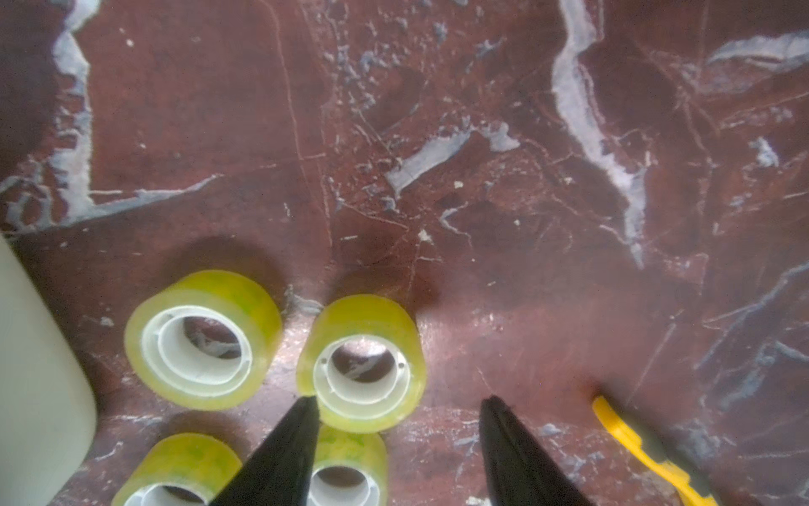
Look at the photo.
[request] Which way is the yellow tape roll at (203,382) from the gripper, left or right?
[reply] From what I can see, left.
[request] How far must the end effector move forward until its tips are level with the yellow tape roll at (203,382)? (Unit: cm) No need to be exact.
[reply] The yellow tape roll at (203,382): 1 centimetre.
